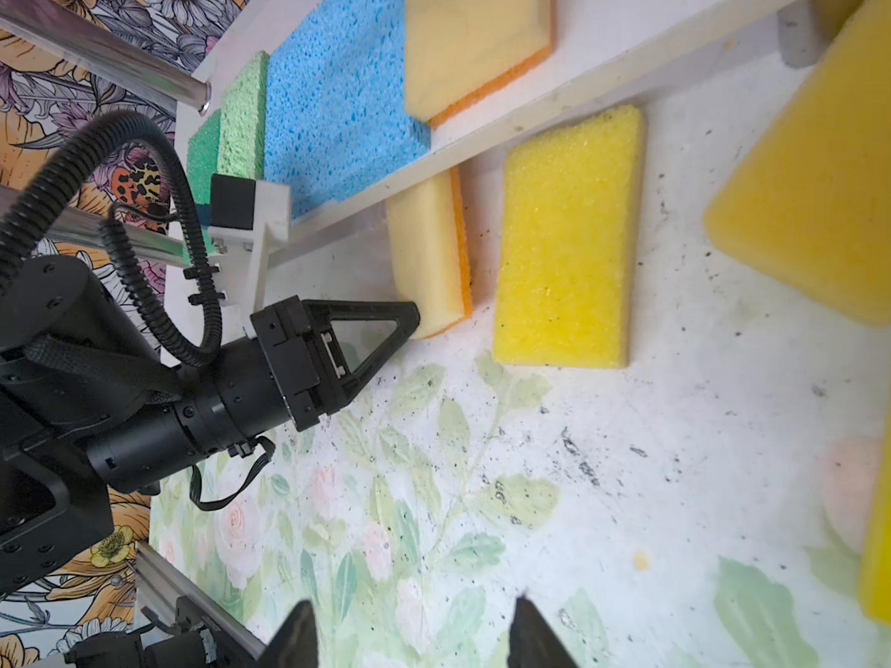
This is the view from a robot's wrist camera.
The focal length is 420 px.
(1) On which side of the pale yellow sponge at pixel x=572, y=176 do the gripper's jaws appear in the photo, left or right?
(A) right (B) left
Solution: (B) left
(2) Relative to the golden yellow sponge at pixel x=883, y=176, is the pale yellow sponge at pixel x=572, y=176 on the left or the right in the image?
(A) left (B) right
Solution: (A) left
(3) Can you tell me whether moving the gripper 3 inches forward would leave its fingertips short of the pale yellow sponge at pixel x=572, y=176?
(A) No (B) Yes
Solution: (B) Yes
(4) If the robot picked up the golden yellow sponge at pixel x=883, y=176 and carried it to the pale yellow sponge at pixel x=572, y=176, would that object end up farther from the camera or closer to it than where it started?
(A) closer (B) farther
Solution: (B) farther
